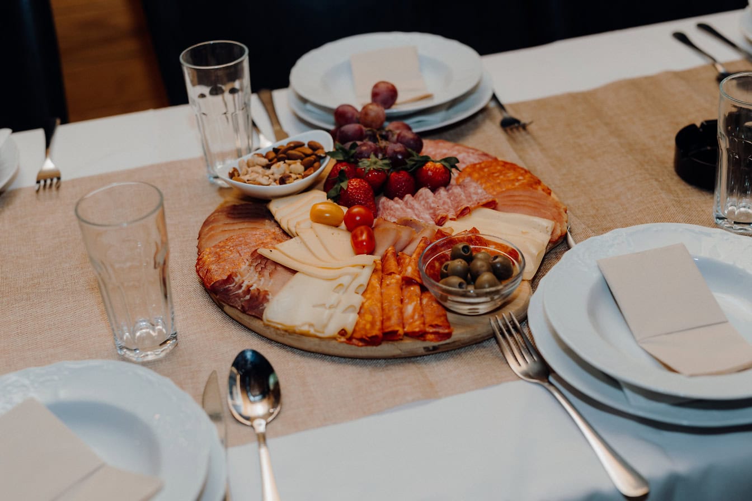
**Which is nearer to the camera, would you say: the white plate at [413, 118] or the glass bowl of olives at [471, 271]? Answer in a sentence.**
For the white plate at [413, 118] versus the glass bowl of olives at [471, 271], closer to the camera is the glass bowl of olives.

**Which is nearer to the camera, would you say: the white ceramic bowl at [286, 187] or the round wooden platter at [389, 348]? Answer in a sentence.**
For the white ceramic bowl at [286, 187] versus the round wooden platter at [389, 348], closer to the camera is the round wooden platter.

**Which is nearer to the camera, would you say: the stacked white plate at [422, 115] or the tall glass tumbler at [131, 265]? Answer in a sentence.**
For the stacked white plate at [422, 115] versus the tall glass tumbler at [131, 265], closer to the camera is the tall glass tumbler.

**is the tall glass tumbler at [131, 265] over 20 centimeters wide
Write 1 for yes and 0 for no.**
0

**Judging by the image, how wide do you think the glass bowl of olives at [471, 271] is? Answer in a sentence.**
The estimated width of the glass bowl of olives at [471, 271] is 0.096 meters.

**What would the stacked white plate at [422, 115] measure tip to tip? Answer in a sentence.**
The real-world length of the stacked white plate at [422, 115] comes to approximately 0.269 meters.

